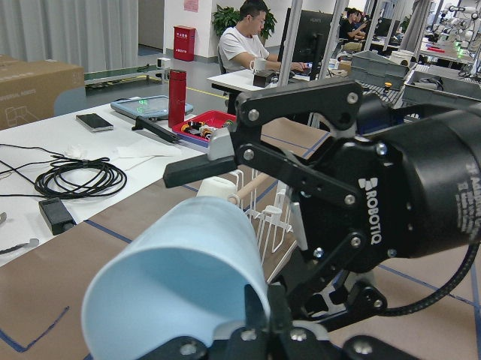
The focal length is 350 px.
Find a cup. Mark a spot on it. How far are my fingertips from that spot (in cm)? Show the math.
Where the fingertips would meet: at (269, 306), depth ≈ 16.0 cm
Cup: at (174, 284), depth ≈ 18.8 cm
Forward = object depth − fingertip depth = 18.8 − 16.0 = 2.8 cm
Right of the fingertips ≈ -4.9 cm
Down from the fingertips ≈ -0.2 cm
Total distance = √(forward² + right² + down²) = √(2.8² + (-4.9)² + (-0.2)²) = 5.6 cm
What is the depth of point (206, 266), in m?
0.199
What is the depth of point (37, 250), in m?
0.595
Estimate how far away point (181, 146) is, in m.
1.231
